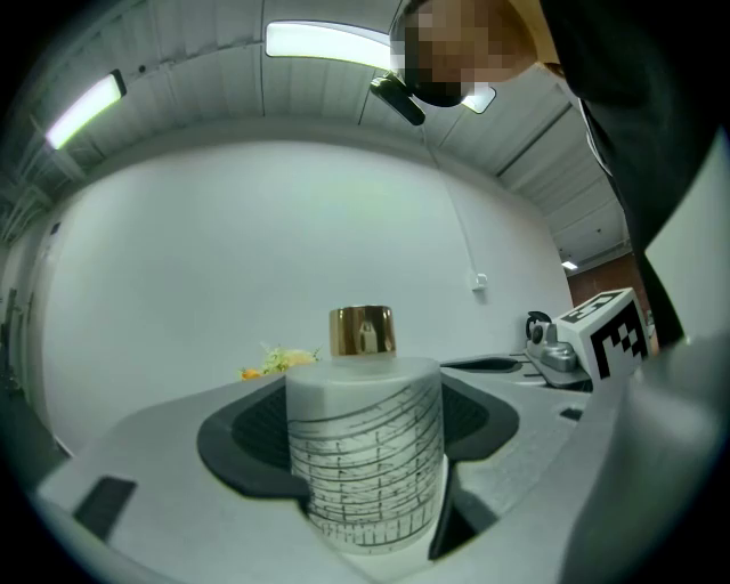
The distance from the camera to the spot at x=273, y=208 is 58.5 centimetres.
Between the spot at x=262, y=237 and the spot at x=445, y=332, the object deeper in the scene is the spot at x=445, y=332.
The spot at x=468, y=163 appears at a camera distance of 101.0 centimetres.
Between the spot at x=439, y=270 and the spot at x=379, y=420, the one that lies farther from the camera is the spot at x=439, y=270.
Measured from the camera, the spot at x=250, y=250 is 53.8 centimetres away.
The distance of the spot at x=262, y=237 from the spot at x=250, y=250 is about 6.4 centimetres.
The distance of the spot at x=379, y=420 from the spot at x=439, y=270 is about 74.4 centimetres.
